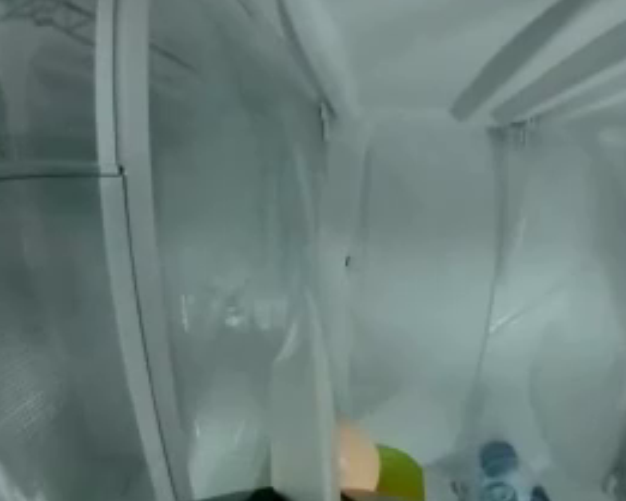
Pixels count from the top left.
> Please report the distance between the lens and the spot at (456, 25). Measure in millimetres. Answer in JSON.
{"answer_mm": 139}
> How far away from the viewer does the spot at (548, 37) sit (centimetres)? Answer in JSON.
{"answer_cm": 13.3}
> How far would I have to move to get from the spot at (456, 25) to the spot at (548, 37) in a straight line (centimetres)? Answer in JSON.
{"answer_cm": 4.0}
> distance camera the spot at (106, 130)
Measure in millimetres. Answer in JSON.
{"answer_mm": 65}
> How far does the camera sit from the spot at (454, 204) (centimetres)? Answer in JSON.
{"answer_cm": 32.2}
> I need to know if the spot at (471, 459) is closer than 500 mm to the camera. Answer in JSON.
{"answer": true}
